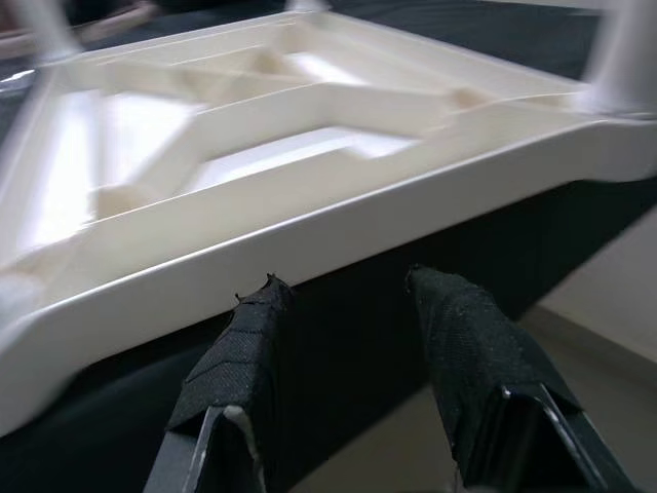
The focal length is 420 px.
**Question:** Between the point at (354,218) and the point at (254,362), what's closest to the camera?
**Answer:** It's the point at (254,362).

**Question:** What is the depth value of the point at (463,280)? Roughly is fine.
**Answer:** About 9 centimetres.

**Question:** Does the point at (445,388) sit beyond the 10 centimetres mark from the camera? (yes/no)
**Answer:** no

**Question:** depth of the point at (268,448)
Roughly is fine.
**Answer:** The point at (268,448) sits about 7 centimetres away.

